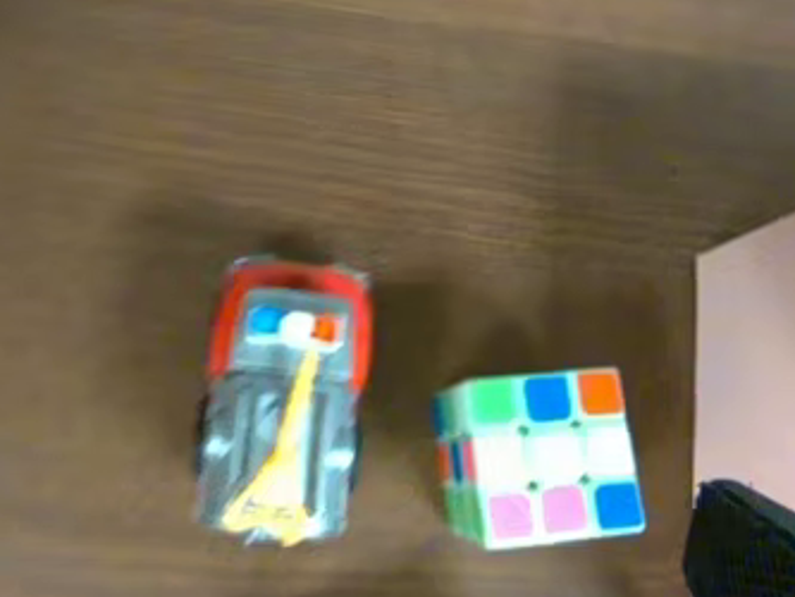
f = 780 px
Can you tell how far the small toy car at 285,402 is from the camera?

25.1 cm from the camera.

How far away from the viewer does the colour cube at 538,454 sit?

26.6 cm from the camera.

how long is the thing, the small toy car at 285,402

close to 9.4 cm

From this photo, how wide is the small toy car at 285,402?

Maybe 5.2 cm.

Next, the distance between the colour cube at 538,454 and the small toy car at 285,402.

Close to 9.0 cm.

